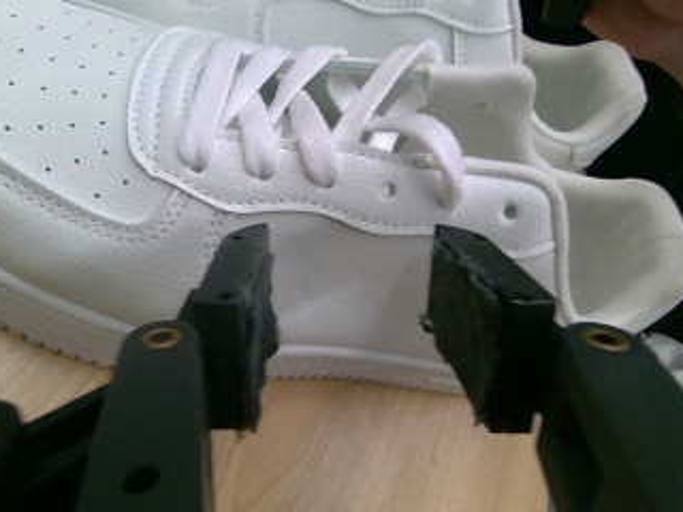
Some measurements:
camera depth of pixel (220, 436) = 154 millimetres.
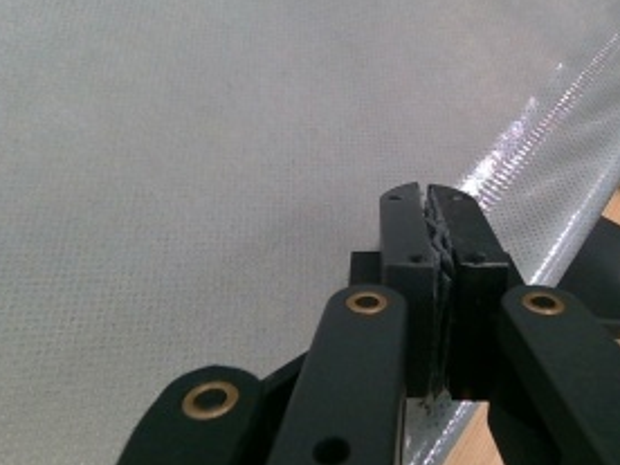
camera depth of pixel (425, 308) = 82 millimetres.
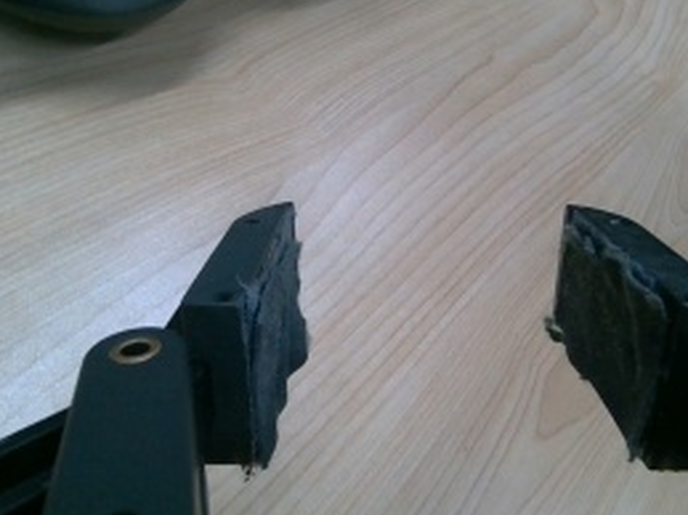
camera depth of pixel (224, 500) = 159 millimetres.
